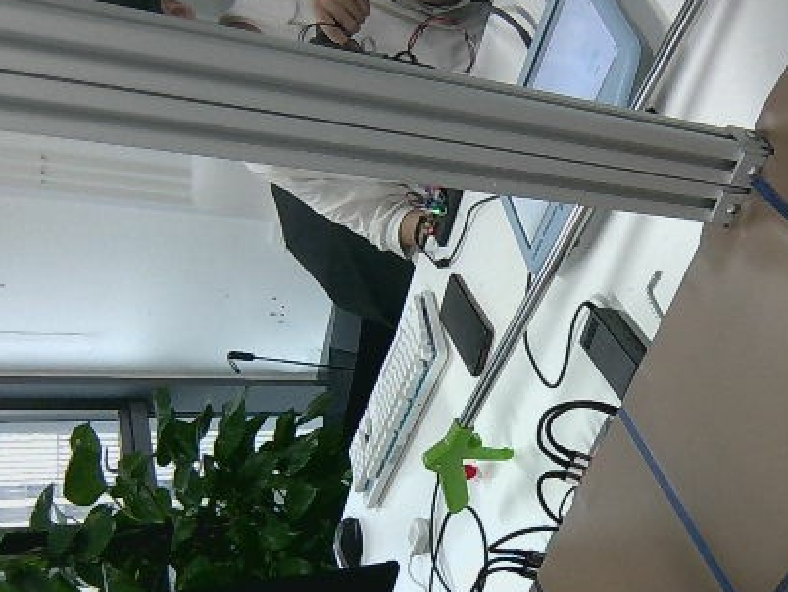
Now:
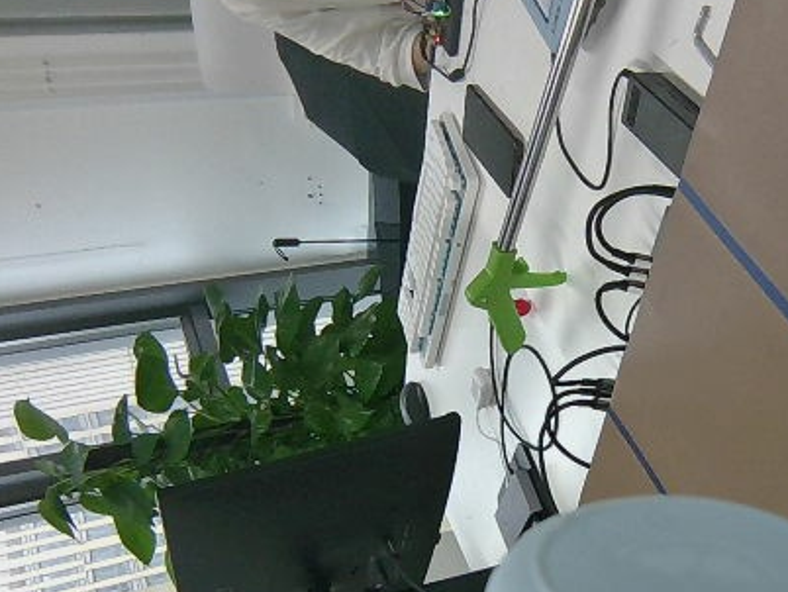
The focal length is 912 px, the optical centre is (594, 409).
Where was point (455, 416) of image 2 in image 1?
[395, 565]
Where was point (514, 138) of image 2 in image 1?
[485, 327]
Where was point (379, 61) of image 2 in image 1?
[370, 227]
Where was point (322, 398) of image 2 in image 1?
[249, 513]
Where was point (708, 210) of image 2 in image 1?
[638, 435]
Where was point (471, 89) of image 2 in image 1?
[454, 278]
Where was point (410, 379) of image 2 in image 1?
[349, 514]
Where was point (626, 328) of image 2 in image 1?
[559, 511]
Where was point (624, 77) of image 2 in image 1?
[586, 307]
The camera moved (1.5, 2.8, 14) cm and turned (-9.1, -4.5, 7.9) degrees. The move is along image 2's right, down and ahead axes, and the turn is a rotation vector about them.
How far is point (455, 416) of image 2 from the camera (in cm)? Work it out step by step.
Match in image 1: (395, 565)
Lens distortion: small
Without the rotation = (395, 565) rotated by (9.1, 4.5, -7.9) degrees = (484, 438)
Disparity in x = 484 - 455 = 29 px
Pixels from centre = 484 - 594 = -110 px
Depth = (focal length · move right - pixels from centre · move ahead) / disparity = (912 · 1.5 - (-110) · 14) / 29 = (1368 - (-1540)) / 29 = 2908 / 29 = 100.3 cm
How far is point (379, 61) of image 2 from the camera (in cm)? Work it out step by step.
Match in image 1: (370, 227)
Lens distortion: small
Without the rotation = (370, 227) rotated by (9.1, 4.5, -7.9) degrees = (403, 104)
Disparity in y = 104 - 61 = 43 px
Pixels from centre = 104 - 409 = -305 px
Depth = (focal length · move down - pixels from centre · move ahead) / disparity = (912 · 2.8 - (-305) · 14) / 43 = (2553.6 - (-4270)) / 43 = 6823.6 / 43 = 158.7 cm
